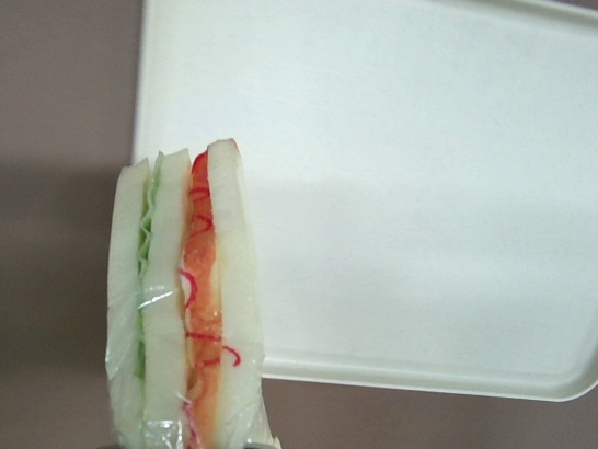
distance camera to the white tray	282 mm
